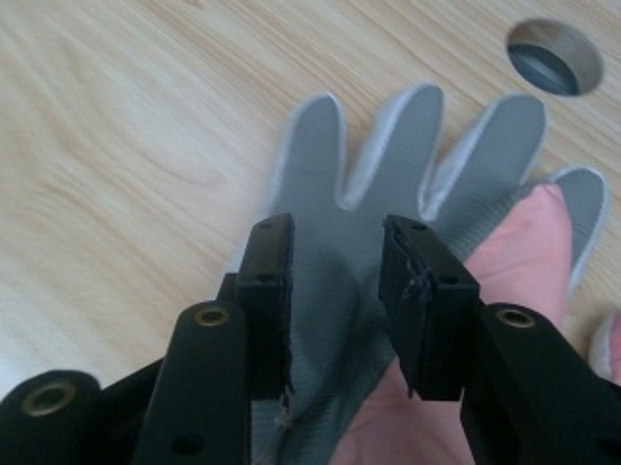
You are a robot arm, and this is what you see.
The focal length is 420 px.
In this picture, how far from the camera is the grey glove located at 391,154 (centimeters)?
15.0
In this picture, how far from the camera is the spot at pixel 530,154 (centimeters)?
14.1
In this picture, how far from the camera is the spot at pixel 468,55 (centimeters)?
20.6
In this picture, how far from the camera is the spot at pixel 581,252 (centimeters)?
13.0
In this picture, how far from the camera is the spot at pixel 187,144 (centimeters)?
16.9
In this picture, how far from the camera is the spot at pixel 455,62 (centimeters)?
20.3
